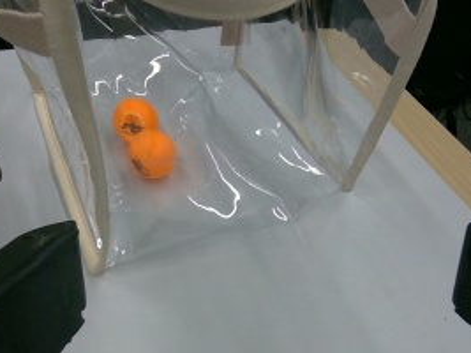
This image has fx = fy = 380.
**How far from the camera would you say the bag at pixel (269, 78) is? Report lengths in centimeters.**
42.9 cm

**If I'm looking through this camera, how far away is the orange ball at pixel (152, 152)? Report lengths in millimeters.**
317 mm

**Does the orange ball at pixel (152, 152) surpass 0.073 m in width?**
No

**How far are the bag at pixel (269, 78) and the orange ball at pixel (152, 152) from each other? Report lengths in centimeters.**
18.4 cm

